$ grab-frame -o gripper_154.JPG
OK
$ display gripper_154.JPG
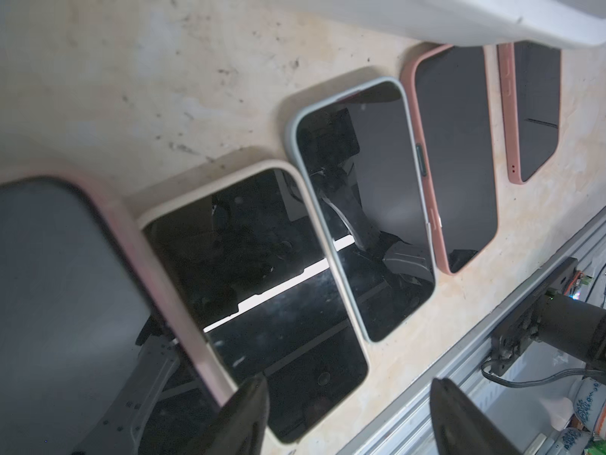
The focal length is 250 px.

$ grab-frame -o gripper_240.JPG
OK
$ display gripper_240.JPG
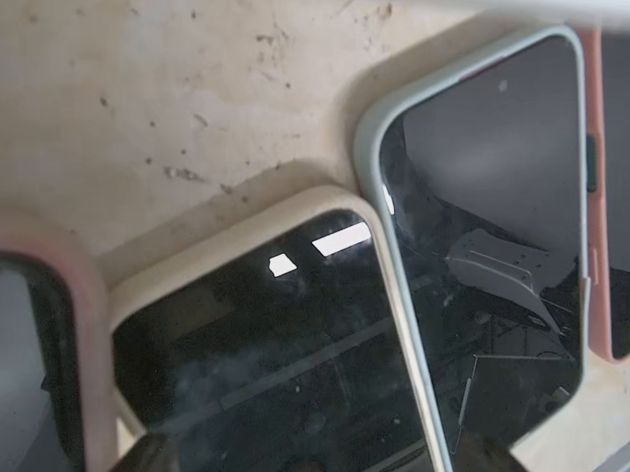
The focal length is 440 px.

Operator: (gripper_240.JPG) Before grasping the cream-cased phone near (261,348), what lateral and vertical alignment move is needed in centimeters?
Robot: 1.0 cm left, then 0.6 cm up
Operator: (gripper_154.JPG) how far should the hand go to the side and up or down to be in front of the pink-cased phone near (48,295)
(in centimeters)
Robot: 9.9 cm left, then 3.4 cm up
